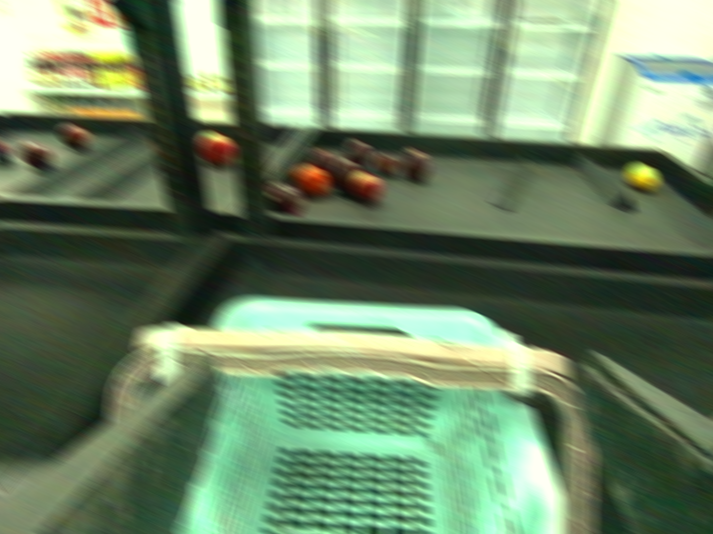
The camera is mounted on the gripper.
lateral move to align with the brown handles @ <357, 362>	8 mm to the left
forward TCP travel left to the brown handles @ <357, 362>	126 mm
